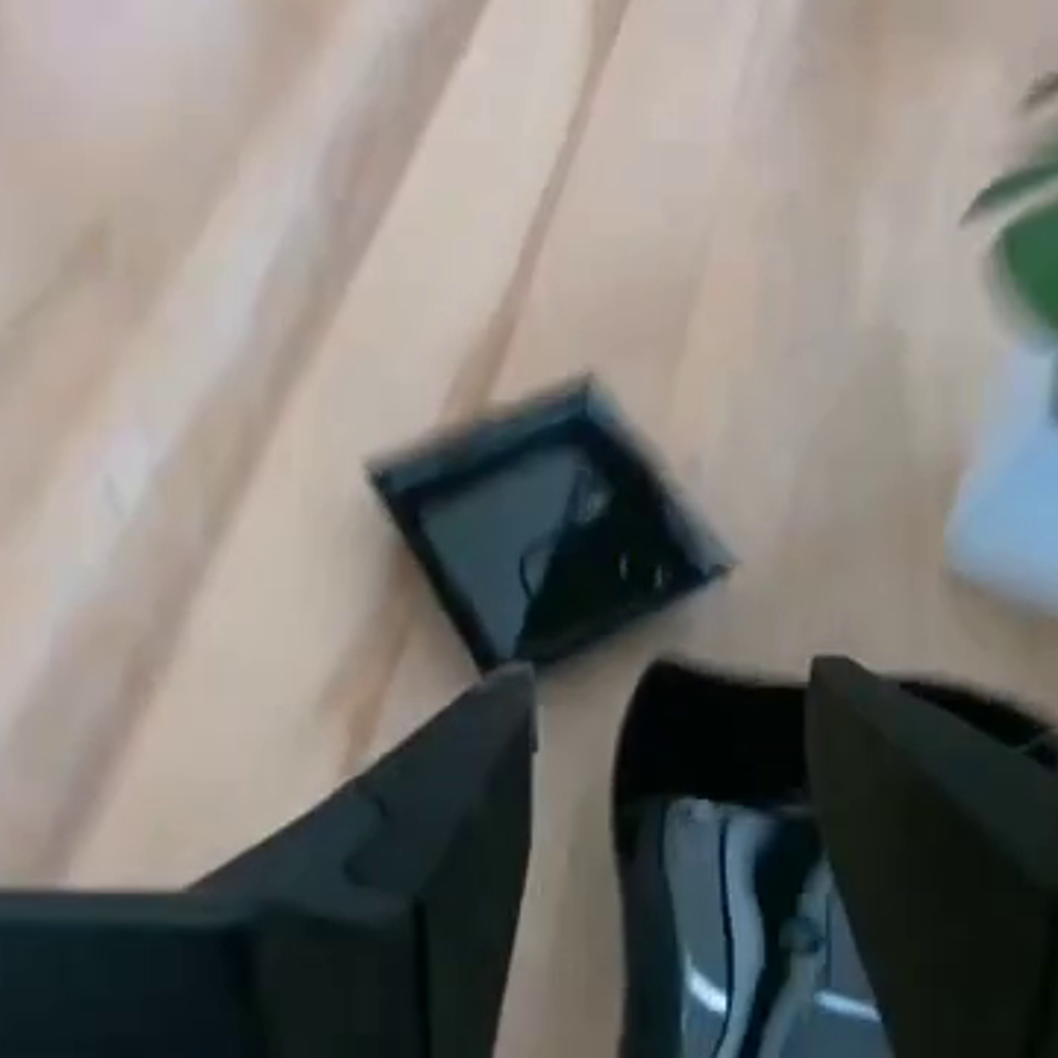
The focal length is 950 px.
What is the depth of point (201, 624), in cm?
20.9
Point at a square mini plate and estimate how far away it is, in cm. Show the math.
Position in the image: (556, 542)
Edges: (433, 582), (650, 465)
Apparent size = √((650 − 433)² + (582 − 465)²) = 247 px
True size ≈ 6.0 cm
Distance = focal length × true size / apparent size = 950 × 6.0 / 247 = 23.1 cm
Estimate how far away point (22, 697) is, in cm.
19.6
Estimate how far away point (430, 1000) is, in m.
0.062
